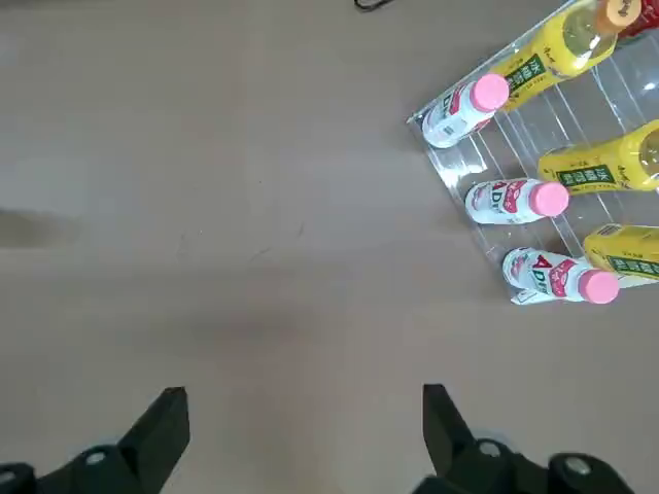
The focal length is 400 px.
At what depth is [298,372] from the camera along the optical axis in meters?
0.67

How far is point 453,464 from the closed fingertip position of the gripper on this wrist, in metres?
0.07

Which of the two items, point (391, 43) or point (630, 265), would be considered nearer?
point (630, 265)

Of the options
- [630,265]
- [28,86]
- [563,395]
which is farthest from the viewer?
[563,395]

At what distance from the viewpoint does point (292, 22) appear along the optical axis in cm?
62.1

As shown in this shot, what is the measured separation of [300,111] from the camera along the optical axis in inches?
24.98

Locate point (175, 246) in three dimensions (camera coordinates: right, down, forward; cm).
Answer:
(-25.3, -0.4, 64.9)

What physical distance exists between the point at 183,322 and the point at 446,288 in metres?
0.44

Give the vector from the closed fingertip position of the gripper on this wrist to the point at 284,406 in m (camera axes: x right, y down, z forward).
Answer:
(-0.070, 0.214, 0.523)

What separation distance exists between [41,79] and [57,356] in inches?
17.60

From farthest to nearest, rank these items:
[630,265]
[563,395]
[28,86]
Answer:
[563,395], [28,86], [630,265]

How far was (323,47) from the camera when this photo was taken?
626mm

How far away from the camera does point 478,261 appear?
663mm

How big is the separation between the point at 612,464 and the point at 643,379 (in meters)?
0.16

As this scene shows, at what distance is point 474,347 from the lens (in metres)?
0.68

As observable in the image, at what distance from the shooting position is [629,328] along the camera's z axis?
0.68m

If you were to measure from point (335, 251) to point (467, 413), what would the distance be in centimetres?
36.4

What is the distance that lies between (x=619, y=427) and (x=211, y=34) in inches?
37.49

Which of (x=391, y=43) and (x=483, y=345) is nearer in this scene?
(x=391, y=43)

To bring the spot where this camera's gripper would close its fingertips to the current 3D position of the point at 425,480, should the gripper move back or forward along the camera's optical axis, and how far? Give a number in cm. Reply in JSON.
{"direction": "back", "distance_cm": 7.7}

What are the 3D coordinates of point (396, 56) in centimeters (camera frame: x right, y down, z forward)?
(10.5, -30.6, 63.0)

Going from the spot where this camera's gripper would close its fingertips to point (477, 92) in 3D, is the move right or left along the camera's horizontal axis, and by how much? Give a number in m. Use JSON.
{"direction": "right", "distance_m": 0.172}

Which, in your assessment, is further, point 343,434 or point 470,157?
point 343,434

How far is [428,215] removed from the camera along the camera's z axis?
2.148ft

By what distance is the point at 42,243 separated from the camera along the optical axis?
2.109 ft

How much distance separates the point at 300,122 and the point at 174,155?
0.21m

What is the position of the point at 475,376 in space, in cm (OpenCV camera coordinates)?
(24.7, 21.9, 68.1)
